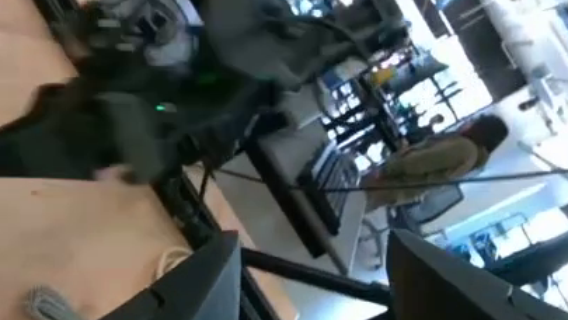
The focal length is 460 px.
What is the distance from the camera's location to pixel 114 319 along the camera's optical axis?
0.063 metres

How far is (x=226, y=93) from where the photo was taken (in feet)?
1.040

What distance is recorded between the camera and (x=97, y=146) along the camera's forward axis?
0.955ft

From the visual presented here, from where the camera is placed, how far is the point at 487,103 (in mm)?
4775

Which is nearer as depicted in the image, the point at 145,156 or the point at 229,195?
the point at 145,156

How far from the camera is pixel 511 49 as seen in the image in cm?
474.6

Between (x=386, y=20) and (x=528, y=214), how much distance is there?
4.887 m

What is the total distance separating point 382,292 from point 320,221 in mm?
407

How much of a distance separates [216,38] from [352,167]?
4.052 ft

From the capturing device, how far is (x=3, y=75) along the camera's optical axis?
0.519 meters

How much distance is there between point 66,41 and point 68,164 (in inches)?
3.39

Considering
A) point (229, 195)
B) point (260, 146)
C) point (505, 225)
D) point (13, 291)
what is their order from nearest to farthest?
point (13, 291) → point (229, 195) → point (260, 146) → point (505, 225)

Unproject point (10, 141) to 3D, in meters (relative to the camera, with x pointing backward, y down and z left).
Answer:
(-0.292, -0.013, 0.181)

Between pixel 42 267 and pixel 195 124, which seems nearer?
pixel 195 124

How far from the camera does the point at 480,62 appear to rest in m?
4.821

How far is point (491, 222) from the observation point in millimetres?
4807

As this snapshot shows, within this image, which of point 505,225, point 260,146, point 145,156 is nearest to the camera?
point 145,156

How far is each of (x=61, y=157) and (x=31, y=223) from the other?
0.640 feet

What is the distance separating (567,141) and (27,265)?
5.225 meters

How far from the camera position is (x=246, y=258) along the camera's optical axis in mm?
658

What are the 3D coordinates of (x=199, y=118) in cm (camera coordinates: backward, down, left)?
(-34.1, -3.1, 6.4)

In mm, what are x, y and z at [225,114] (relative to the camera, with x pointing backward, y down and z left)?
(-333, -33, 44)

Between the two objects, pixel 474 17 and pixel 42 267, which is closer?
pixel 42 267
